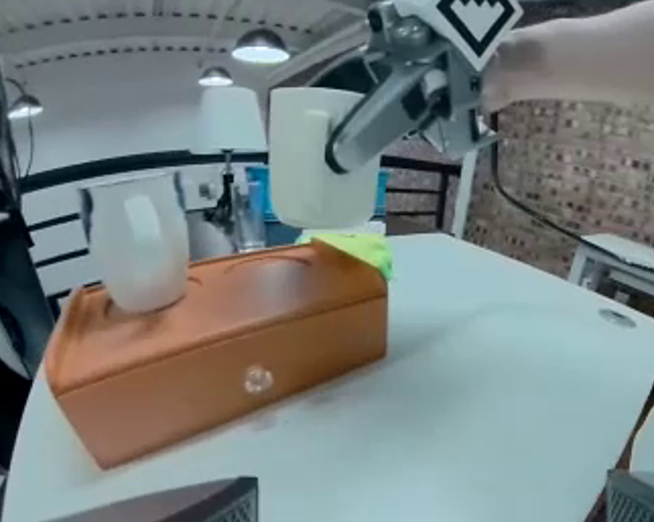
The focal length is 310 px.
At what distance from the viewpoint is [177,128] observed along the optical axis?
4.667 m

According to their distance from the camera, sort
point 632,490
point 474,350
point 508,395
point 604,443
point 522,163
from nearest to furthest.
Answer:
1. point 632,490
2. point 604,443
3. point 508,395
4. point 474,350
5. point 522,163

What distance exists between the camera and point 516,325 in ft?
1.090

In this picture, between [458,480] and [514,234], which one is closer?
[458,480]

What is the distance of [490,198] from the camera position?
7.453 feet

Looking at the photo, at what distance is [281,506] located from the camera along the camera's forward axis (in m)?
0.149

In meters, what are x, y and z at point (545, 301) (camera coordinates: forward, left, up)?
(0.402, -0.340, -0.053)

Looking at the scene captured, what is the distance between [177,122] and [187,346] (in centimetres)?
538.3

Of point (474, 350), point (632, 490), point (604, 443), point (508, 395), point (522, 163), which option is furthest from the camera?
point (522, 163)

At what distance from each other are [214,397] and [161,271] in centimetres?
9.0

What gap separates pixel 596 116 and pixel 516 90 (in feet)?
6.890

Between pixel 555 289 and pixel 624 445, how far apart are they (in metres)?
0.375

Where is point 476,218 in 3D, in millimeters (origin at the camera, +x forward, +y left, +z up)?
(2413, -1221, 403)

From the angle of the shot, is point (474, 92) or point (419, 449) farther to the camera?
point (474, 92)

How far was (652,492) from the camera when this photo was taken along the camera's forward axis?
0.030 m

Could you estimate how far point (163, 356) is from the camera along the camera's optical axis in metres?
0.181

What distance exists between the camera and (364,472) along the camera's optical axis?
0.166 meters

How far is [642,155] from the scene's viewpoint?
122.4 centimetres

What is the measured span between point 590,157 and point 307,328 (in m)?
2.251

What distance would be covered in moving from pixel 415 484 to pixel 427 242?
0.613 metres

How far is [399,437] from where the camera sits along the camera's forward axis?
0.189m

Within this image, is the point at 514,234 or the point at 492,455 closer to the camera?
the point at 492,455

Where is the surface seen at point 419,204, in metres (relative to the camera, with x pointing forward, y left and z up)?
(2.909, -0.856, 0.570)
